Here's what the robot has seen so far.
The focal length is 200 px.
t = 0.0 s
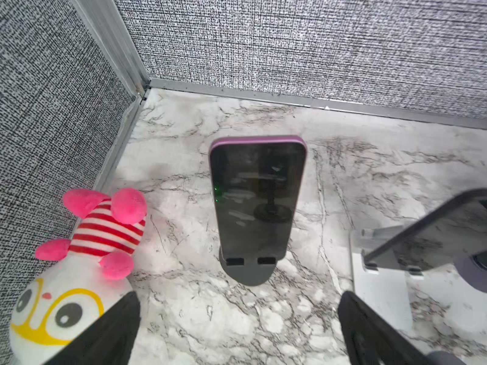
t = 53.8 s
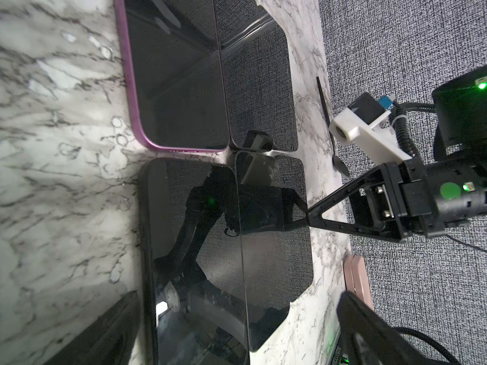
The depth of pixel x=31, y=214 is 71 millimeters.
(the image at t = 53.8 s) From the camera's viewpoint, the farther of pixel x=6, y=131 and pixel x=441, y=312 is pixel x=441, y=312.
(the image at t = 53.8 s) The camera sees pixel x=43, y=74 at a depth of 79 millimeters.
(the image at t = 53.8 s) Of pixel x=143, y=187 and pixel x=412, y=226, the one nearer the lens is pixel x=143, y=187.
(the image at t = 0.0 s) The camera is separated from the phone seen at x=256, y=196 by 170 millimeters.
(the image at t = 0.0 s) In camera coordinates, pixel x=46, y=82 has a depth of 288 millimeters.
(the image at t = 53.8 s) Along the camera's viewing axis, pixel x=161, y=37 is 116 millimeters out.
